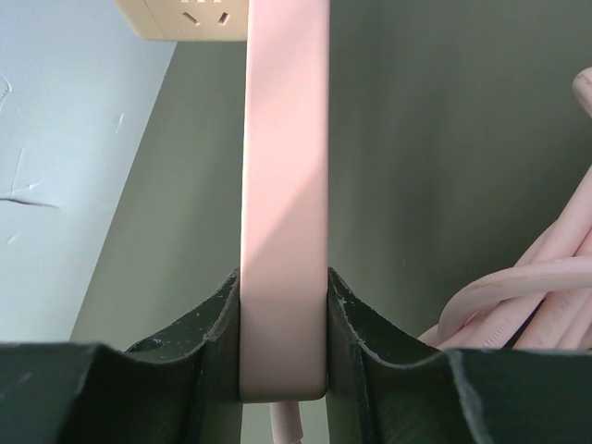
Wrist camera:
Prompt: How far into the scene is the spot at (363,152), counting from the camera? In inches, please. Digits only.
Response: 7.3

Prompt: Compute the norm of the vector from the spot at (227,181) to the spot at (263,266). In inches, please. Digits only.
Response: 6.7

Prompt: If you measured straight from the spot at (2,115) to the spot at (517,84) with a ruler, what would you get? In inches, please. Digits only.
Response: 17.8

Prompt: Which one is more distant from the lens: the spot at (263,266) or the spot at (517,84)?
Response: spot at (517,84)

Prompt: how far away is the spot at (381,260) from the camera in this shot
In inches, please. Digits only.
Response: 6.7

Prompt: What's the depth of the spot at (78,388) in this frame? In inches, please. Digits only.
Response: 1.2

